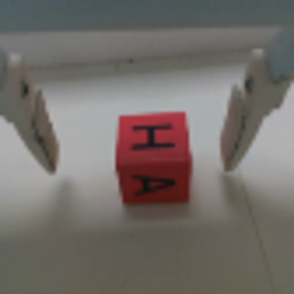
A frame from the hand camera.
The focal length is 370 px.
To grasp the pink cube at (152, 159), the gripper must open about 3 centimetres.
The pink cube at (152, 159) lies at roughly 16 centimetres from the camera.
